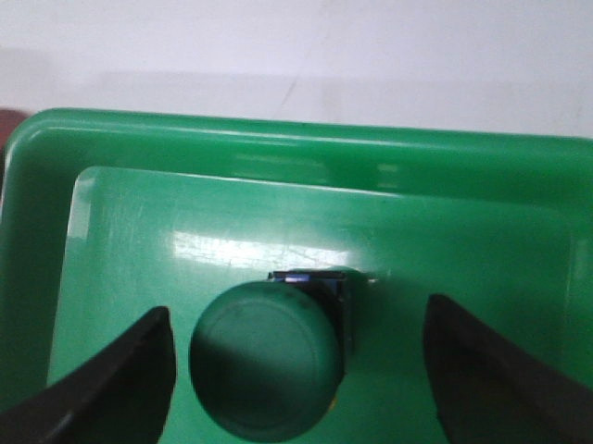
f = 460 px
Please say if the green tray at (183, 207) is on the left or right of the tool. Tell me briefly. I'm going with left.
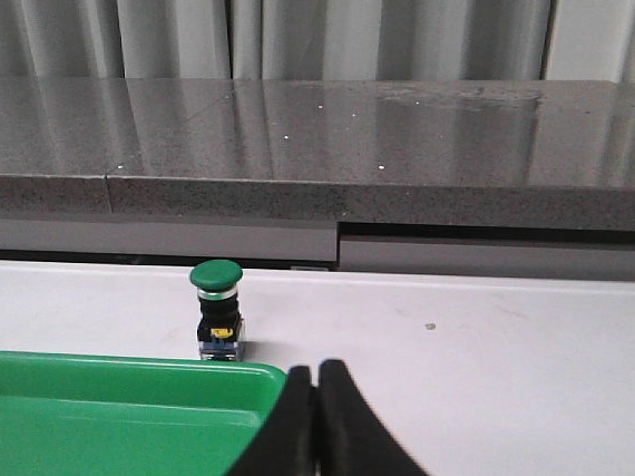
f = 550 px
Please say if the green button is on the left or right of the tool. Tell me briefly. I'm going with left.
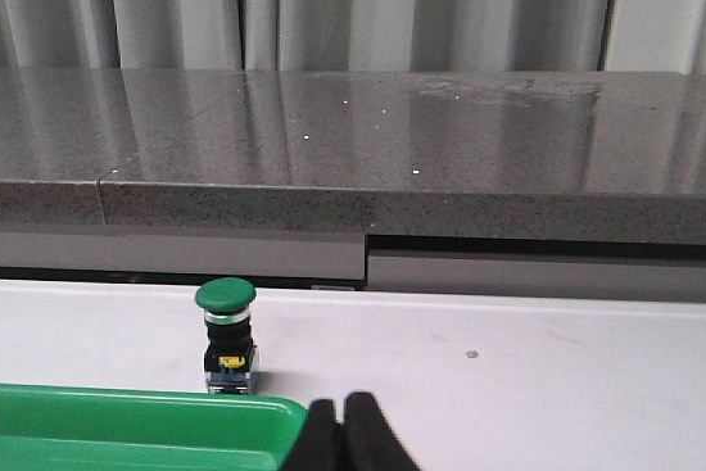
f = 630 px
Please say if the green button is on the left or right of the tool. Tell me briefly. I'm going with left.
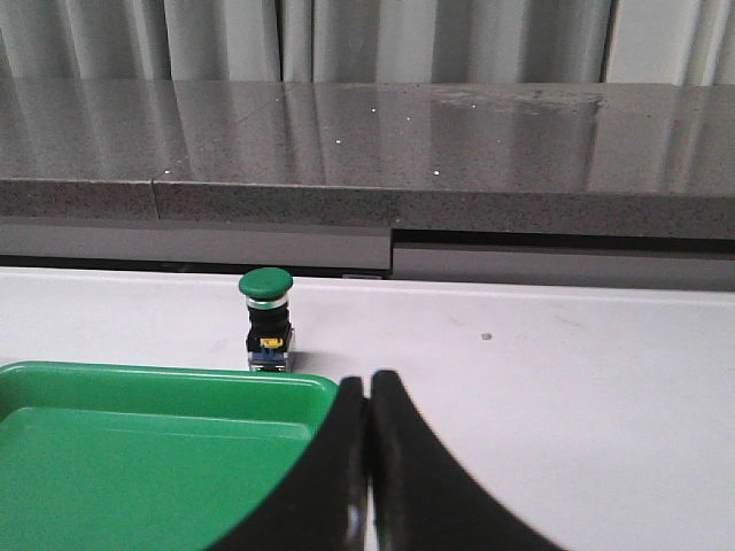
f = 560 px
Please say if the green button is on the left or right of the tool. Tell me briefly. I'm going with left.
